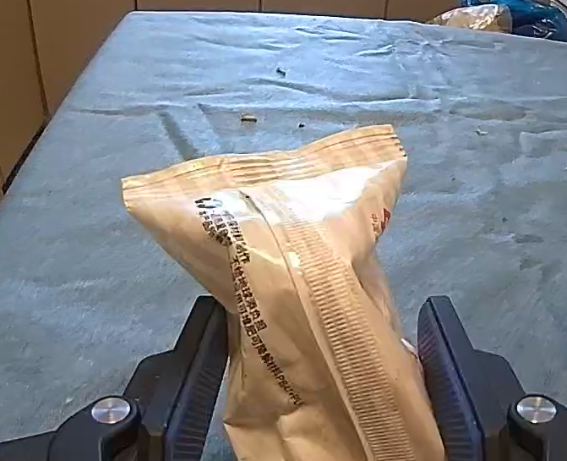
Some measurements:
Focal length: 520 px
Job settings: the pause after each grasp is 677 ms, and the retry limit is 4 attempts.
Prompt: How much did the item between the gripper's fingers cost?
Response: Can't tell from the photo.

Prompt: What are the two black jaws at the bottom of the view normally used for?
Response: Gripping and holding objects.

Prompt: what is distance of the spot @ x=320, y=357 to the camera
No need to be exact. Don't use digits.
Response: ten centimetres

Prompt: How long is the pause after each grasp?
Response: The pause after each grasp is 677 ms.

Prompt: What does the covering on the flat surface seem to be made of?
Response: Fabric or a cloth-like sheet.

